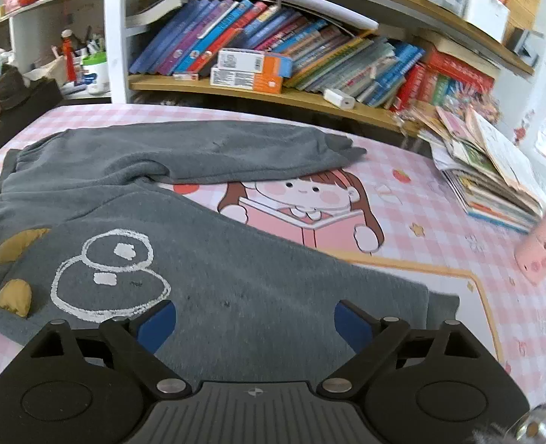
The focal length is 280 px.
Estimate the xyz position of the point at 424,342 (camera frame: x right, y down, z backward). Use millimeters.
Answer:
(50, 38, -76)

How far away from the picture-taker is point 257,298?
0.238m

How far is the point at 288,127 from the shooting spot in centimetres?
48.3

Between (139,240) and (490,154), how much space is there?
22.40 inches

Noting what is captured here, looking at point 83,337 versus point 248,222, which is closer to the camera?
point 83,337

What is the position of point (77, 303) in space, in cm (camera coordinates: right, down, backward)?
(-17.6, 7.2, -20.3)

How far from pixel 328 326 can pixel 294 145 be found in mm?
297

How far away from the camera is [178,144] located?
1.324 feet

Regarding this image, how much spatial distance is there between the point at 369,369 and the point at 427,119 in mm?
583

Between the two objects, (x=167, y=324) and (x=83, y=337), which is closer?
(x=83, y=337)

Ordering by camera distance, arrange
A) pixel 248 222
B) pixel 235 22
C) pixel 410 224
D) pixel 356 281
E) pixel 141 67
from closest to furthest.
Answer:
pixel 356 281
pixel 248 222
pixel 410 224
pixel 235 22
pixel 141 67

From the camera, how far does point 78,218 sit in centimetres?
27.0

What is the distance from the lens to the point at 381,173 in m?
0.455

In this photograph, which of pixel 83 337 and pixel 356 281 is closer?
pixel 83 337

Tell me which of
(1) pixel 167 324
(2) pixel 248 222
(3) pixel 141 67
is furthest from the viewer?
(3) pixel 141 67

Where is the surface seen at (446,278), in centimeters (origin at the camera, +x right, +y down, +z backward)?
(22.4, 6.9, -30.7)

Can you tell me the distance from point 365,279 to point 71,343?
25.0 cm

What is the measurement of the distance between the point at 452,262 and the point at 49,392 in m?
0.417

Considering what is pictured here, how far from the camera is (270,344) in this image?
0.213m

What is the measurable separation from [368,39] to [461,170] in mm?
331

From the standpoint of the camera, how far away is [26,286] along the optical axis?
0.583 feet

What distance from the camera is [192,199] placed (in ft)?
1.085

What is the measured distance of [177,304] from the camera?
0.224 metres
